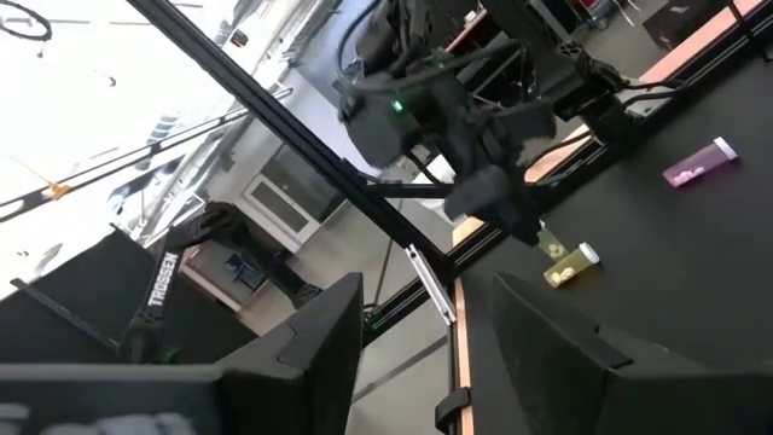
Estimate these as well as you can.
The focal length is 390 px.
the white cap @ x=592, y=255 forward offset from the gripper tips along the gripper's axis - 12.5 inches
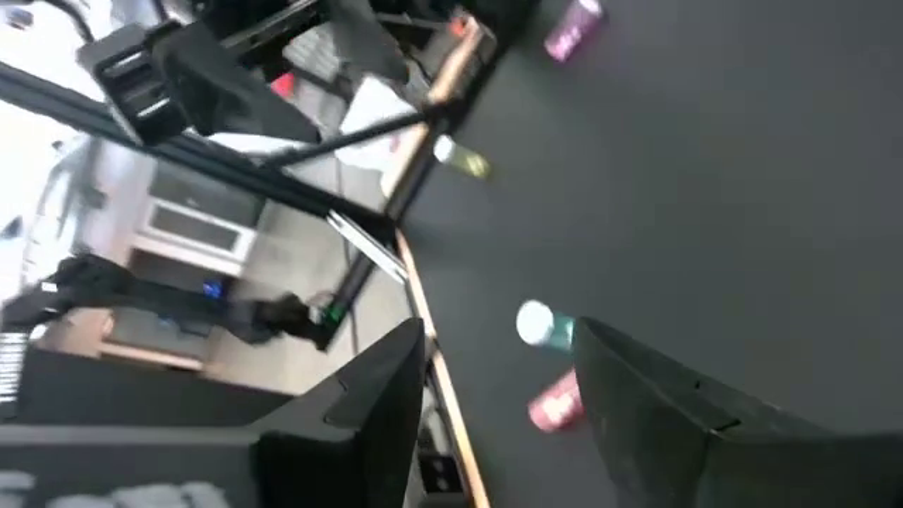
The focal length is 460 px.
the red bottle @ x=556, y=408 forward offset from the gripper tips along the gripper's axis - 6.9 inches
